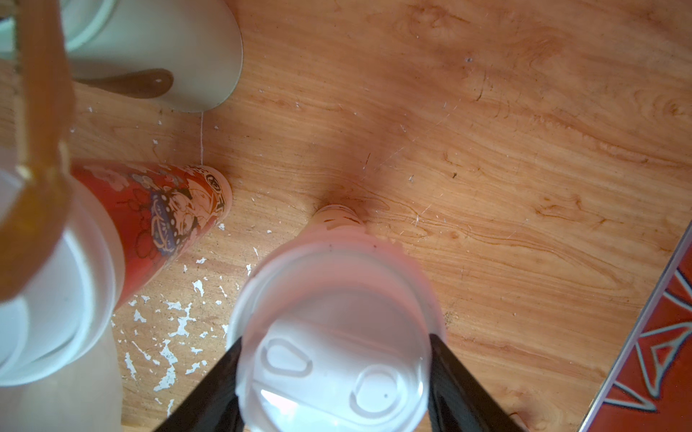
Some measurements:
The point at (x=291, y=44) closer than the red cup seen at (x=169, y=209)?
No.

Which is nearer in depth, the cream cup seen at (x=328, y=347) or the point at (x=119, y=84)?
The cream cup seen at (x=328, y=347).

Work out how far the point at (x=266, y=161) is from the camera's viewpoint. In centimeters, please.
25.2cm.

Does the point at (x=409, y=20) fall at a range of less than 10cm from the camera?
No.

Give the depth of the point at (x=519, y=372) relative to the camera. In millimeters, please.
313mm.

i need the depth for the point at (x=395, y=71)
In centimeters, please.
24.0cm.

